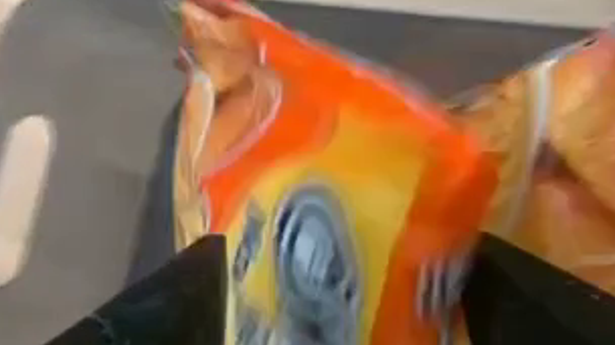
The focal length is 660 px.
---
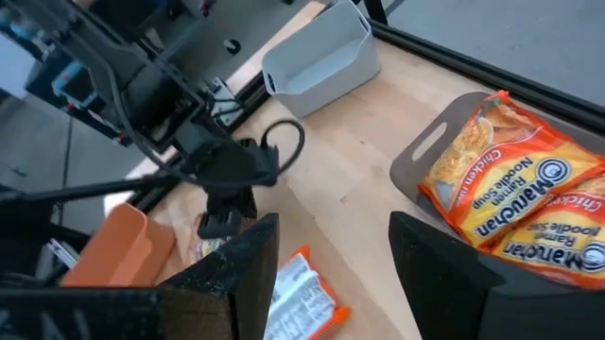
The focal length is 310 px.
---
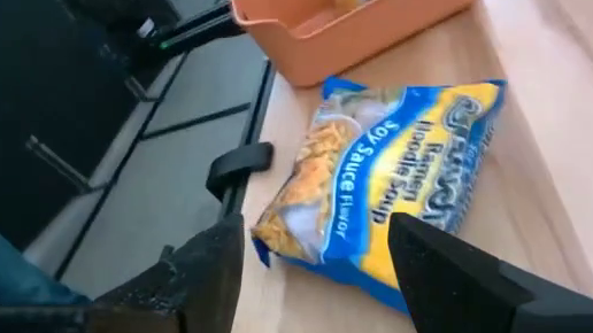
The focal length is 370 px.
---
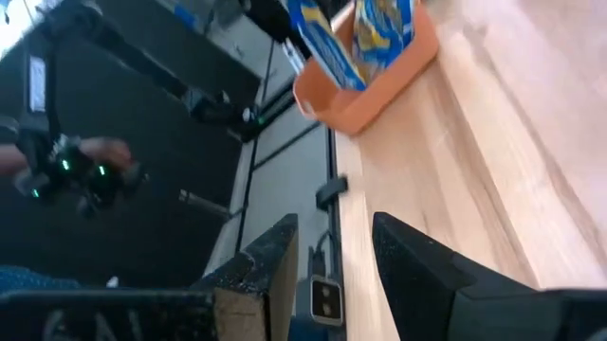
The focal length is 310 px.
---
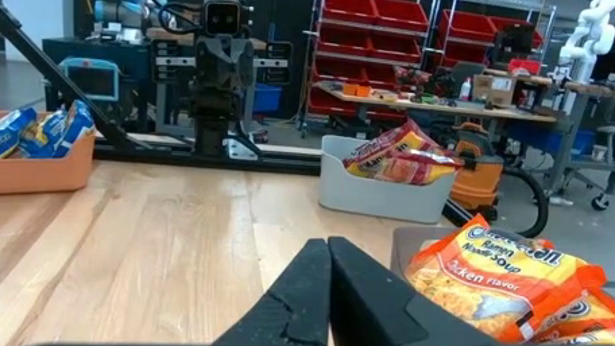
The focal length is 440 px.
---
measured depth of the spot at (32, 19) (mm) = 4641
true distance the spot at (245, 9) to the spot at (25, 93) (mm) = 4565
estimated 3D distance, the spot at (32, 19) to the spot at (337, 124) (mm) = 3801
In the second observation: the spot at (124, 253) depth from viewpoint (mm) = 611
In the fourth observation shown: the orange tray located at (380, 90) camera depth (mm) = 397
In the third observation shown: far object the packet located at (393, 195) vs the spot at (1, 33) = spot at (1, 33)
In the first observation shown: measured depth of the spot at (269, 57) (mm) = 118
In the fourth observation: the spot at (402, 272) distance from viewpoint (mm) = 79
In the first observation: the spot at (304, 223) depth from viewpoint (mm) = 104
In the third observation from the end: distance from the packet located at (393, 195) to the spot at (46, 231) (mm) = 2429
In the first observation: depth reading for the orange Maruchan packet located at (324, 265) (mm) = 101
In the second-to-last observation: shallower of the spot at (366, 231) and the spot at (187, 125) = spot at (366, 231)
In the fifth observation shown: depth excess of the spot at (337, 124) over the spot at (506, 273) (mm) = 2923
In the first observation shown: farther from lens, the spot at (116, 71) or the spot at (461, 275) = spot at (116, 71)
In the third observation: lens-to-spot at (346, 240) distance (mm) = 179
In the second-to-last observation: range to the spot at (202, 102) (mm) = 665
